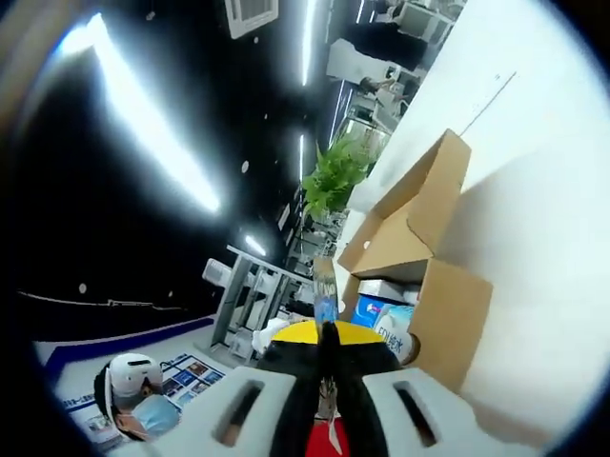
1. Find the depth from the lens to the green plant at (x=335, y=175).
About 29.5 in.
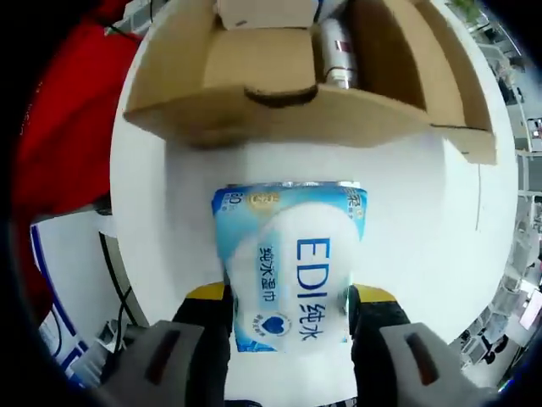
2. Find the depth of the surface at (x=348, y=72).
About 4.4 in.
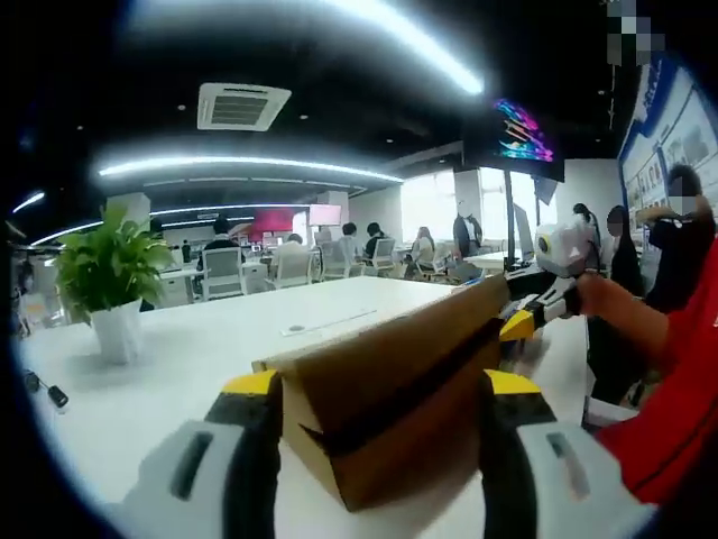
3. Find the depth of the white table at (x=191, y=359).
About 14.3 in.
